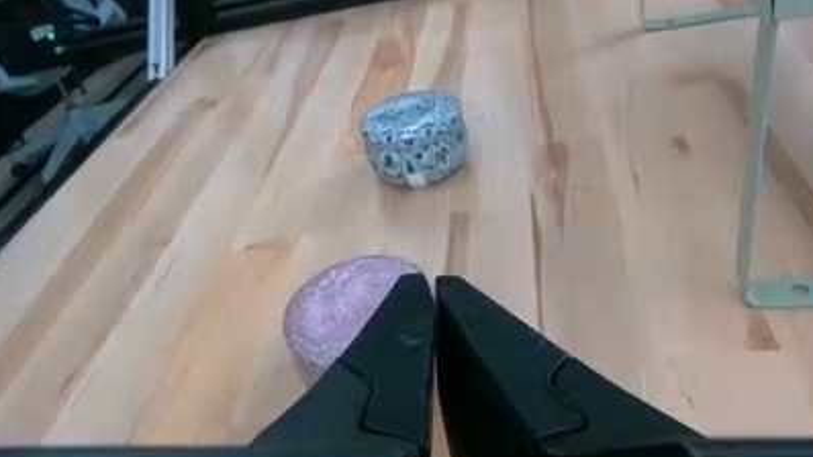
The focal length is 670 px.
> How wide must the gripper open to fit around the patterned round holder at (x=413, y=127), in centimeters? Format: JSON
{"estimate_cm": 5.9}
> Say the depth of the patterned round holder at (x=413, y=127). Measure in centimeters. Format: JSON
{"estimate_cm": 37.3}
